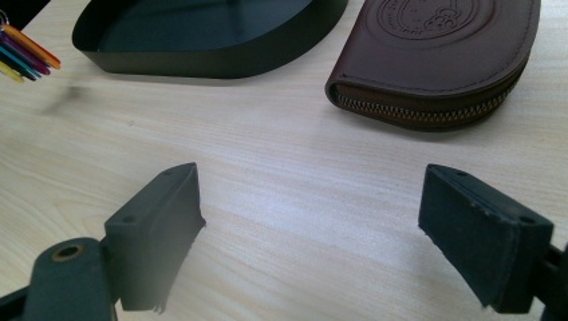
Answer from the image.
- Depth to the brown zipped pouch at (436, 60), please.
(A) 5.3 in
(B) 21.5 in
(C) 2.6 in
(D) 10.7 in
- (A) 5.3 in
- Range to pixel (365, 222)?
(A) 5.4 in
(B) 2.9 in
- (A) 5.4 in
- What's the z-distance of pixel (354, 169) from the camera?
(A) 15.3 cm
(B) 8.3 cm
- (A) 15.3 cm
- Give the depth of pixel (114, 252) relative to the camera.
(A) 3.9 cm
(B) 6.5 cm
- (B) 6.5 cm
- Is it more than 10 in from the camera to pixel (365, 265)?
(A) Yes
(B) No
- (B) No
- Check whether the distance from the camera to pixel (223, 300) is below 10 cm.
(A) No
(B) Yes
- (A) No
